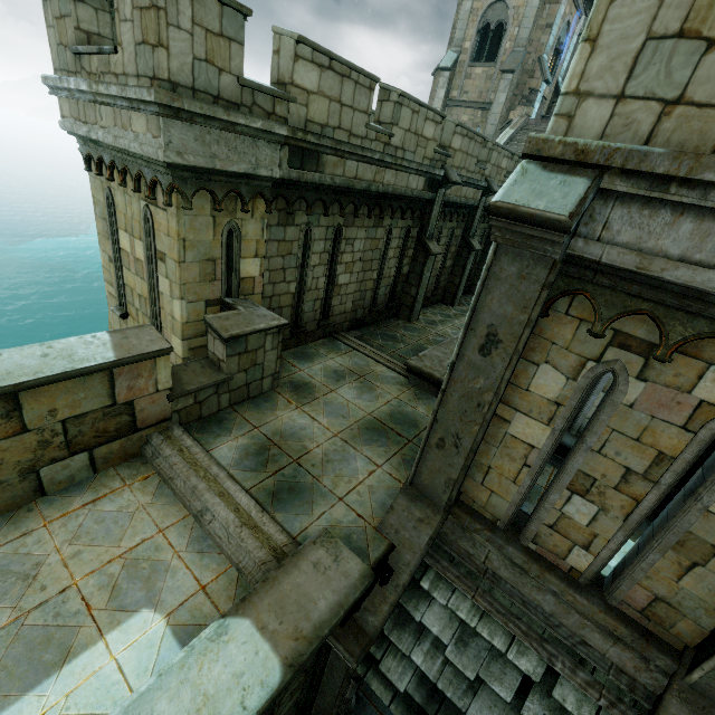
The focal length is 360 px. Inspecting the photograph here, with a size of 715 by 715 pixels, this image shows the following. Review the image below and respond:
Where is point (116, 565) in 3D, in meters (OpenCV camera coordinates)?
(-2.80, 2.42, 4.16)

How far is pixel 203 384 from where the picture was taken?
19.3 ft

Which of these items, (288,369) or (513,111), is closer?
(288,369)

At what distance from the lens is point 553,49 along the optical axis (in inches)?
840

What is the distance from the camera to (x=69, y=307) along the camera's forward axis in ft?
174

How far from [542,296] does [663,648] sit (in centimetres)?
380

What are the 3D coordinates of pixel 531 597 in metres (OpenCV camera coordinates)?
(2.20, 3.03, 4.52)

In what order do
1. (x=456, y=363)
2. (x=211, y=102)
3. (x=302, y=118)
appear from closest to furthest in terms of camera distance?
1. (x=456, y=363)
2. (x=211, y=102)
3. (x=302, y=118)

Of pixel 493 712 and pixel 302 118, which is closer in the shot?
pixel 493 712

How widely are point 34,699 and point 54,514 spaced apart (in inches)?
78.8

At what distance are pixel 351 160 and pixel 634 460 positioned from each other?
23.2ft

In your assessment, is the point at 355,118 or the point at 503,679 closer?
the point at 503,679

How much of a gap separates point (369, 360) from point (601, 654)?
21.8 feet

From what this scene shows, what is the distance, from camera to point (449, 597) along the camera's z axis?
4867 millimetres

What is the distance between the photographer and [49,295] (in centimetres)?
5553

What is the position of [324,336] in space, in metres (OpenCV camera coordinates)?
(-0.92, -0.57, 9.93)

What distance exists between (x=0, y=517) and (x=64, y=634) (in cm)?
186

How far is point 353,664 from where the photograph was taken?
4.22m

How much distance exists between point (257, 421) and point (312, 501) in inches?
75.9

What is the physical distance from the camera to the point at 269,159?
614cm

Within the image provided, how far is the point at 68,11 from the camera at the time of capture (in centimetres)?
556

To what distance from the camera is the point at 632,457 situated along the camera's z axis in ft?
11.3

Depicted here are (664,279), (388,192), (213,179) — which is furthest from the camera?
(388,192)
